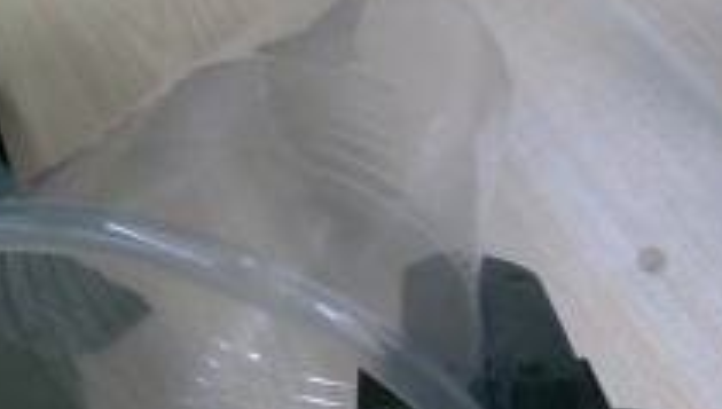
The camera is separated from point (194,15) by 270 mm.
Measured from the camera, point (73,91) is 280 mm away.
The distance from the camera to point (630,101) is 188 mm.
The distance between the lens and point (541,12) is 210 mm.
Looking through the camera, point (582,348) is about 167 mm away.
By my estimate, point (410,359) is 77 mm from the camera.
The photo places point (197,32) at a depth of 266 mm.
